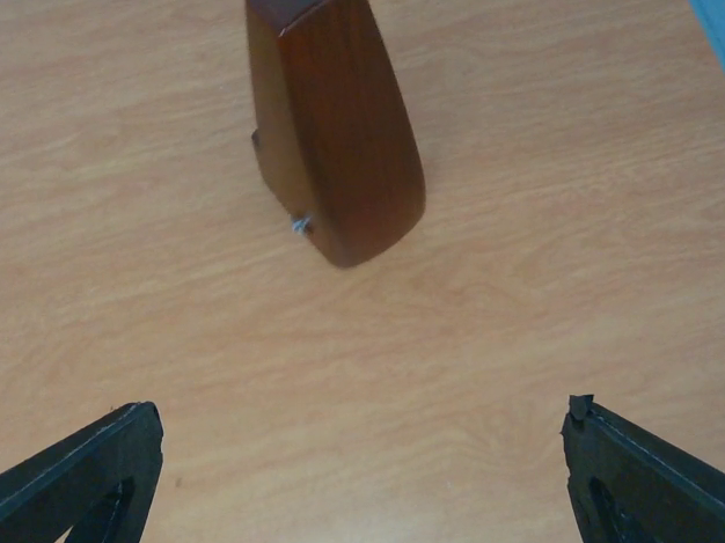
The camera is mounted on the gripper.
Prompt: Estimate the distance from the camera to the spot at pixel (502, 151). I need it in millimetres.
Response: 357 mm.

Prompt: Estimate the distance from the camera to the spot at pixel (718, 374). I need it in millimetres.
Response: 313 mm.

Prompt: Estimate the distance from the camera to the spot at pixel (189, 526). I need it in millimetres.
Response: 308 mm.

Prompt: Estimate the distance from the camera to the spot at pixel (105, 400). I need it in millimetres.
Response: 329 mm.

Prompt: Estimate the distance from the camera to the spot at pixel (370, 410). I need it in millimetres.
Response: 319 mm.

